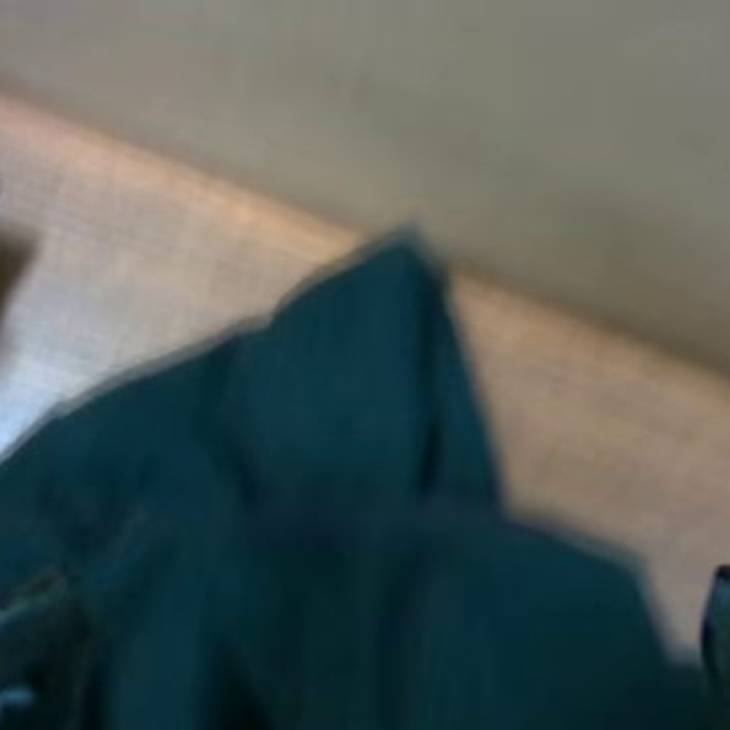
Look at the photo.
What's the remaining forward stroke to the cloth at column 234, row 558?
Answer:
approximately 2.1 in
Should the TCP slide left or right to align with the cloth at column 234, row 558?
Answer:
left
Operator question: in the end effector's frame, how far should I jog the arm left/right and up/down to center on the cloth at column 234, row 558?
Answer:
1.6 in left / 1.6 in down
